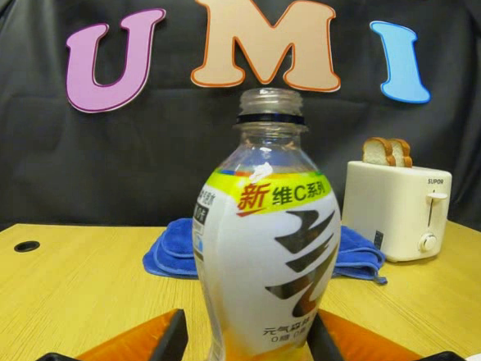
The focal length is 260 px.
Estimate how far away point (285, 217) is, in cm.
8.3
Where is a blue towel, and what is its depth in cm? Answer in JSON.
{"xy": [170, 256], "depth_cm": 32.6}
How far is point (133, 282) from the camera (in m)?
0.28
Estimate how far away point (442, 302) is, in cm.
21.6
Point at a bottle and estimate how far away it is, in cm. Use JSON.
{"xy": [265, 226], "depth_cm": 8.2}
